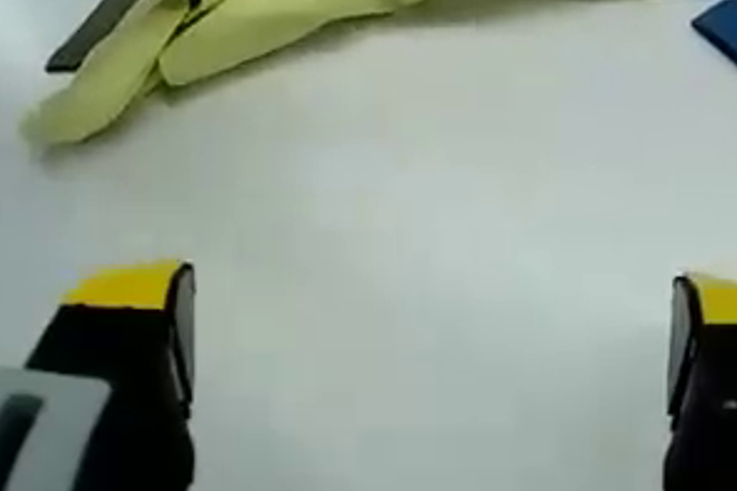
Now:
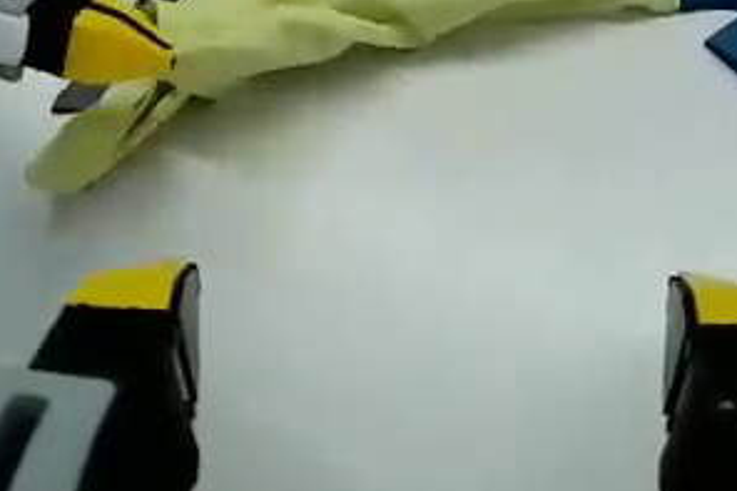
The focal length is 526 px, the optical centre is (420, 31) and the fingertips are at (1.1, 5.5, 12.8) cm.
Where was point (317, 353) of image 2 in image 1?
[308, 328]
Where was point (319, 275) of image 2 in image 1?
[311, 244]
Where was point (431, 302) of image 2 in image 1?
[420, 278]
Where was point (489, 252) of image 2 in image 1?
[475, 228]
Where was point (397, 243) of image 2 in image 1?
[386, 213]
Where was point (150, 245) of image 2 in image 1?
[142, 208]
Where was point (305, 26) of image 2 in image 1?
out of view
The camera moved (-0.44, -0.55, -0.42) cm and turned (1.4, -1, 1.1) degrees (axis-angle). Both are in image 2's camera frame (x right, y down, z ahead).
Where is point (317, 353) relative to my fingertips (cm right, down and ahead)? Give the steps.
Same point in image 1: (308, 328)
Lens distortion: too large to triangulate
Depth by eye ≈ 14.5 cm
Right of the camera ≈ -3.3 cm
Down from the camera ≈ 10.4 cm
From the fingertips = (right, down, depth) - fingertips = (-3.3, 10.4, 14.5) - (1.1, 5.5, 12.8) = (-4.4, 4.9, 1.7) cm
Is that point where the fingertips would close? no
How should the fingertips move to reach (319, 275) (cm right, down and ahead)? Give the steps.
Same point in image 1: (311, 244)
Lens distortion: too large to triangulate
Depth by eye ≈ 17.0 cm
Right of the camera ≈ -3.6 cm
Down from the camera ≈ 8.6 cm
From the fingertips = (right, down, depth) - fingertips = (-3.6, 8.6, 17.0) - (1.1, 5.5, 12.8) = (-4.7, 3.1, 4.2) cm
Is that point where the fingertips would close? no
